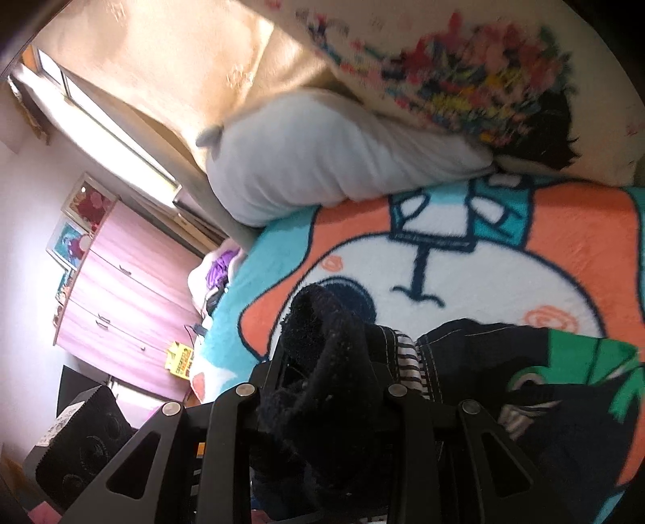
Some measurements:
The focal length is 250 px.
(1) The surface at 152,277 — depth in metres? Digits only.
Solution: 1.476
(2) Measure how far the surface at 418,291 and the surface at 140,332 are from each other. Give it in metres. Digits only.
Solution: 1.856
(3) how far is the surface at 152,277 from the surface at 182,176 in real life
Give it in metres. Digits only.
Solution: 1.399
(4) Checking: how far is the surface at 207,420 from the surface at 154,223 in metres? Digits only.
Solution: 1.795
